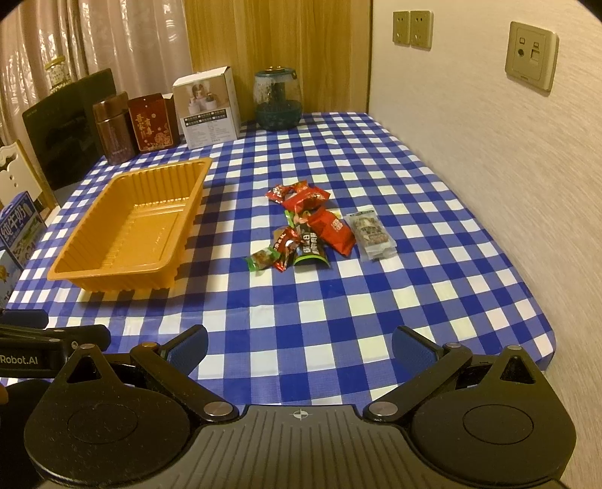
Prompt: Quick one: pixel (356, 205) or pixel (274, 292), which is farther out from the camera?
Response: pixel (356, 205)

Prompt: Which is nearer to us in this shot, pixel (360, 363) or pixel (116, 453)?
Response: pixel (116, 453)

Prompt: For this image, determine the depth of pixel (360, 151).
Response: 0.586 m

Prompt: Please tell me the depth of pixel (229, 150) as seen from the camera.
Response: 0.625 m

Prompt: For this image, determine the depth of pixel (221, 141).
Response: 0.661 m

